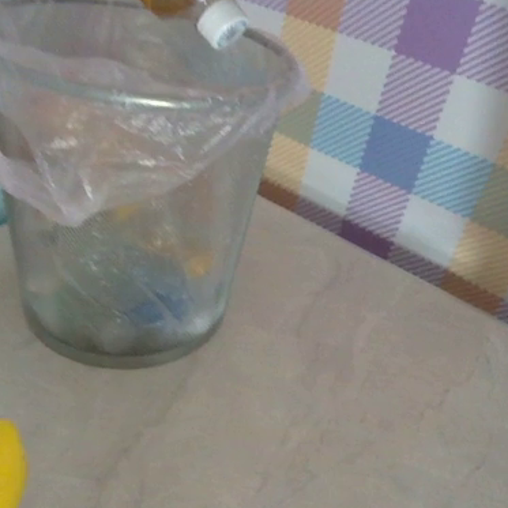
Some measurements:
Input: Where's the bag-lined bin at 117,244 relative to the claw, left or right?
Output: left
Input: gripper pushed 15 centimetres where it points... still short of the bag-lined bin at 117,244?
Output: Yes
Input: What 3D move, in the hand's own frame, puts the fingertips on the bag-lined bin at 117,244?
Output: Left 13.3 centimetres, down 11.2 centimetres and forward 31.1 centimetres
